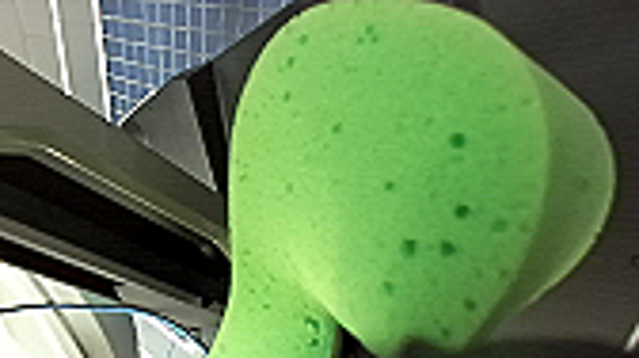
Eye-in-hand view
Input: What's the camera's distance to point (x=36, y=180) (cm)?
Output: 19.0
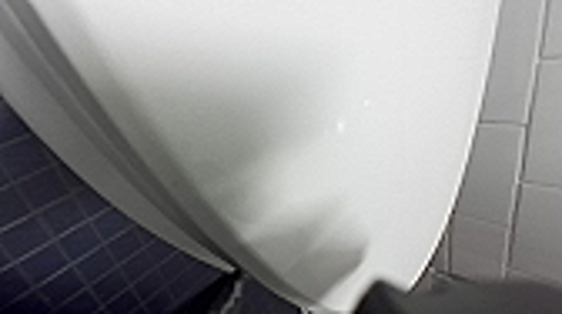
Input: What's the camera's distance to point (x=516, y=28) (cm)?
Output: 34.8
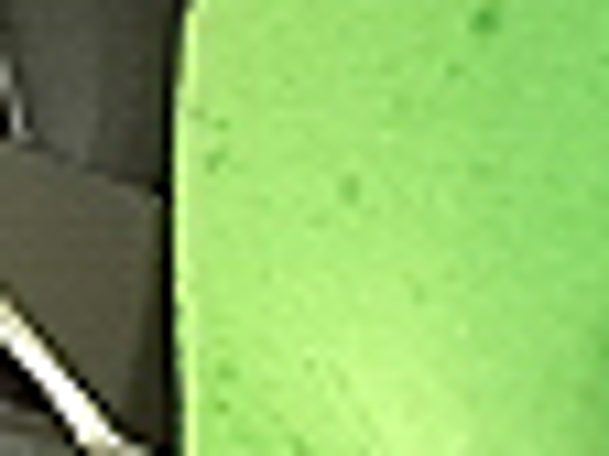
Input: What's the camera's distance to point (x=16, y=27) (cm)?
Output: 46.2
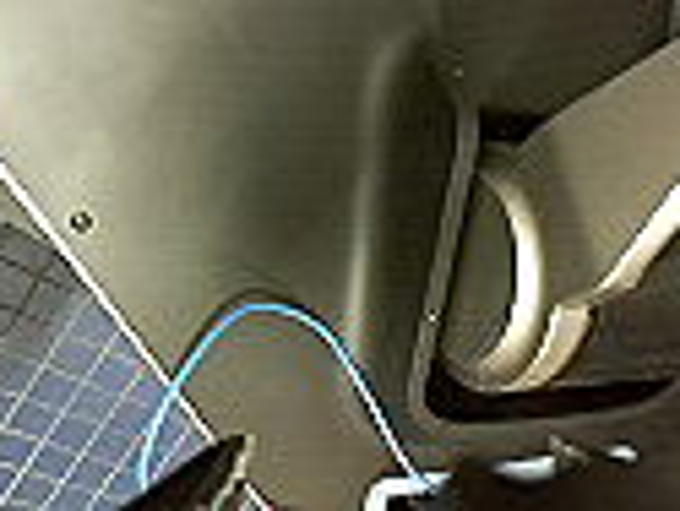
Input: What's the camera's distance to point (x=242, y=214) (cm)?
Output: 25.4
